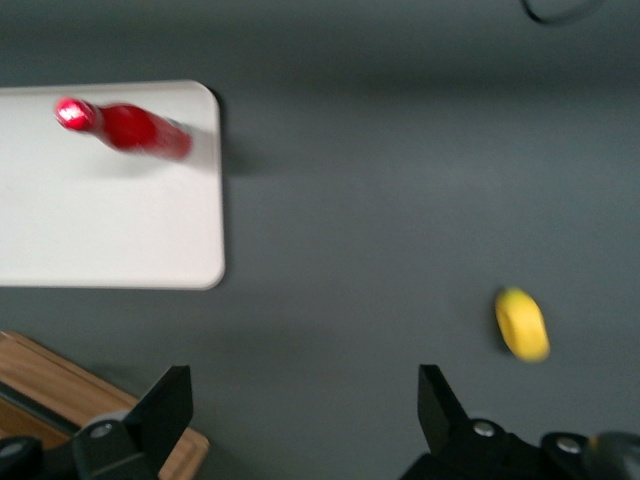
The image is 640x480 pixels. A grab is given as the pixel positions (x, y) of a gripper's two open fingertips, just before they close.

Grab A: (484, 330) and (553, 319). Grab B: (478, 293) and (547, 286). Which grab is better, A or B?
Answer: A

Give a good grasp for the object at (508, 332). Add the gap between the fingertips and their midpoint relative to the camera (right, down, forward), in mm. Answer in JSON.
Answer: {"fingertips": [[491, 327], [545, 317]], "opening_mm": 65, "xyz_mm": [238, 101, 471]}

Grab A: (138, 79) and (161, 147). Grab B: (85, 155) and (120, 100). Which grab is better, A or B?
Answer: B

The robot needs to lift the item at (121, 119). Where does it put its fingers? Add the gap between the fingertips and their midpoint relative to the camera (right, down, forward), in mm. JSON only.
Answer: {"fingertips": [[88, 81], [114, 154]], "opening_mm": 73, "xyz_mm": [-215, -118, 369]}

